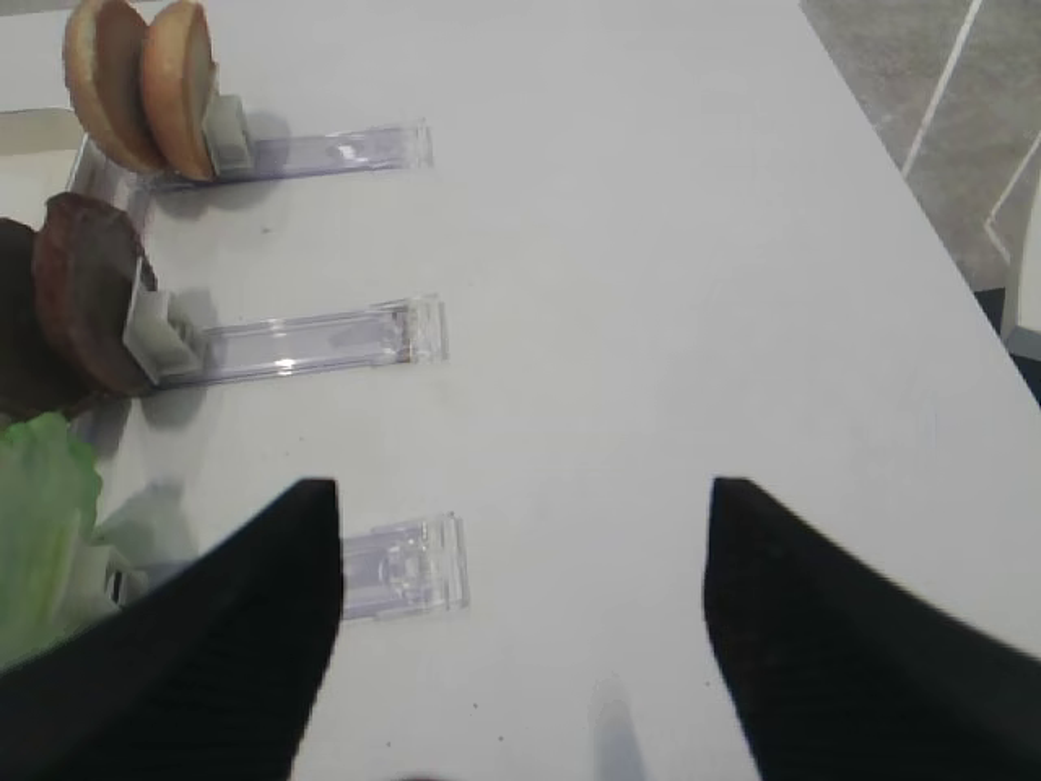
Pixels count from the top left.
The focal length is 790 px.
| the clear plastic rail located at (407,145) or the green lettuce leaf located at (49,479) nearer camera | The green lettuce leaf. |
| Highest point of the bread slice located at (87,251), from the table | 9.5 cm. |
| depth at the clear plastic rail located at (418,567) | 33.2 cm. |
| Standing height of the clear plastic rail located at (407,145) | 1.7 cm. |
